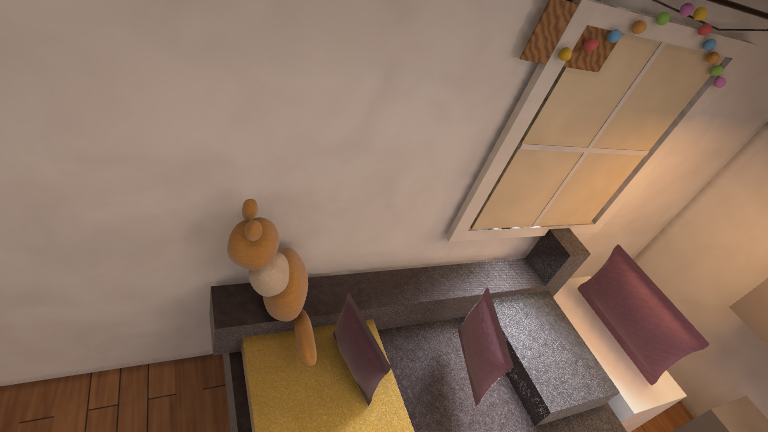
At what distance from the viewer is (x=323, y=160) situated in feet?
5.840

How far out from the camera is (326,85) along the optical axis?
1.547 metres

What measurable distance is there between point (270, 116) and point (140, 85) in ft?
1.339

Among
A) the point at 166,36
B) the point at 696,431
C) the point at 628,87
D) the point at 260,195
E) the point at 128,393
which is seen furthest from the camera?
the point at 696,431

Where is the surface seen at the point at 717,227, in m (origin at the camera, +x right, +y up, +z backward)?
(2.291, -0.079, -3.006)

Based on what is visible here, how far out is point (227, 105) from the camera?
1476 mm

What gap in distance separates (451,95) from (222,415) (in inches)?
77.21

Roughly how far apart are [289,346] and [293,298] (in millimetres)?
321

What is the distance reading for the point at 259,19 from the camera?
4.322 feet

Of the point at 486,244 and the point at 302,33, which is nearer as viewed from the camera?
the point at 302,33

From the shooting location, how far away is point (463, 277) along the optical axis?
2.535 metres

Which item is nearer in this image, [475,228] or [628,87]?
[628,87]

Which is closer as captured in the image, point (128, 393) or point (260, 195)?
point (260, 195)

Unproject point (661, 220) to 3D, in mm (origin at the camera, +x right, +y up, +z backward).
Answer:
(2053, -33, -3236)

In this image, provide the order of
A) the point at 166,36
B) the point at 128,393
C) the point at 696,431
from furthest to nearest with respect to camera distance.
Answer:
the point at 696,431, the point at 128,393, the point at 166,36

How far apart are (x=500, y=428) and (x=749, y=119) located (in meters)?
2.364

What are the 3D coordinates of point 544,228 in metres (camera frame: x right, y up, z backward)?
(0.962, -0.075, -2.622)

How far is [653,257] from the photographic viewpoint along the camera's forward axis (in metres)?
3.414

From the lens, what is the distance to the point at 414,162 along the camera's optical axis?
1.961m

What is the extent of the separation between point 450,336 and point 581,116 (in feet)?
4.399

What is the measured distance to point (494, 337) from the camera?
6.488 ft

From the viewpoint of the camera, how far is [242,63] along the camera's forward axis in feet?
4.572

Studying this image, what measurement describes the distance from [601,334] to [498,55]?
1.940m
